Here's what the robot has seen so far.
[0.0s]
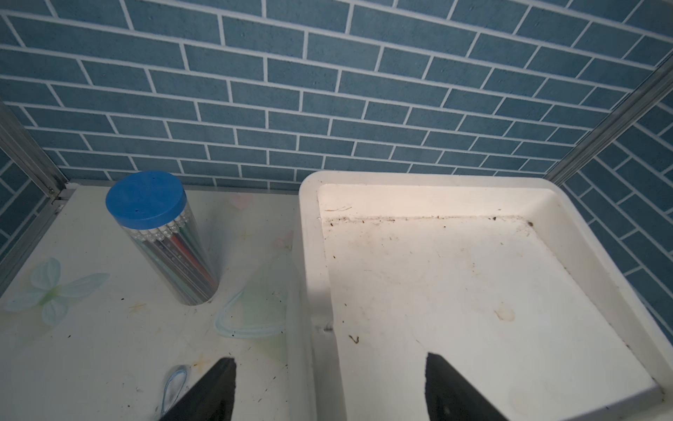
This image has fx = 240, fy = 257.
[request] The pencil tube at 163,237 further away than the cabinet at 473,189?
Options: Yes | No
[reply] Yes
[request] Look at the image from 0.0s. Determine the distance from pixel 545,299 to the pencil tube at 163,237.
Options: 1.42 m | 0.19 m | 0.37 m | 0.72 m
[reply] 0.37 m
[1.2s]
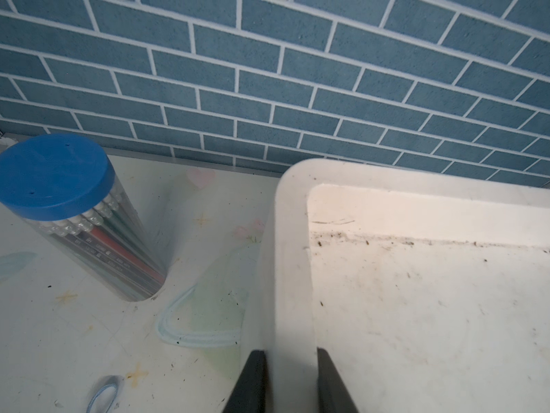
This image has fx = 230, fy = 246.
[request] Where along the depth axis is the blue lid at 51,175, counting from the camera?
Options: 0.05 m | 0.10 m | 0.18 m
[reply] 0.18 m
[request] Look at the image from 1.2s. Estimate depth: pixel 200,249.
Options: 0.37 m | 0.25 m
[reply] 0.37 m
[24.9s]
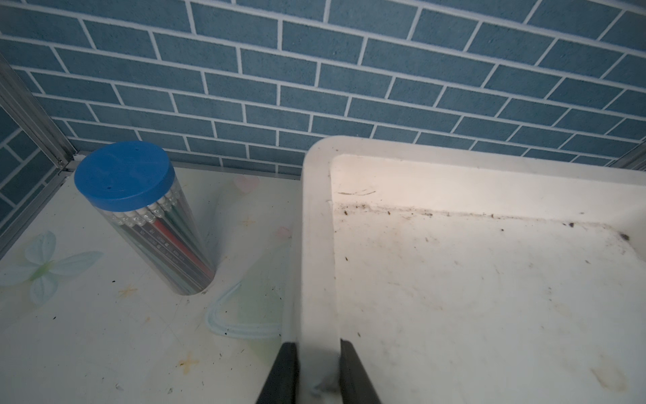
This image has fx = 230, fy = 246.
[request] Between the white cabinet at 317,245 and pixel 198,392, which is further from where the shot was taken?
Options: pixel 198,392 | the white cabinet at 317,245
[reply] pixel 198,392
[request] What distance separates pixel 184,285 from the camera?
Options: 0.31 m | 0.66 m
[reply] 0.31 m
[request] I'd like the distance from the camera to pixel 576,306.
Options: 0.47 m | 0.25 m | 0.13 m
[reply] 0.13 m
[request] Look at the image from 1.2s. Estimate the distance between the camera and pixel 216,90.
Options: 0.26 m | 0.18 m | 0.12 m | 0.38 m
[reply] 0.38 m
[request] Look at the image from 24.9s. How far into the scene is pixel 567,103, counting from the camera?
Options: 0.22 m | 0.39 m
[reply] 0.39 m
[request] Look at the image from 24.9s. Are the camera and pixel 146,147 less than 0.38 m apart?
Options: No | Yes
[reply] Yes
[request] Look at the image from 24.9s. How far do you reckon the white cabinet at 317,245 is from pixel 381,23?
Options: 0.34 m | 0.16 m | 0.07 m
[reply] 0.34 m
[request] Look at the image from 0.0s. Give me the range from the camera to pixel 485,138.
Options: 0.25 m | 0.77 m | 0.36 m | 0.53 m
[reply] 0.53 m
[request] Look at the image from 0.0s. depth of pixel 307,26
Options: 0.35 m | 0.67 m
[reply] 0.35 m
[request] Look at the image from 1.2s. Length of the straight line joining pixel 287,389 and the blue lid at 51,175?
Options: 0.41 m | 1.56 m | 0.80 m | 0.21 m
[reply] 0.21 m
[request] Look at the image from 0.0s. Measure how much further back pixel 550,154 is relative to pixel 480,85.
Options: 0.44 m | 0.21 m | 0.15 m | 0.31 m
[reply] 0.15 m
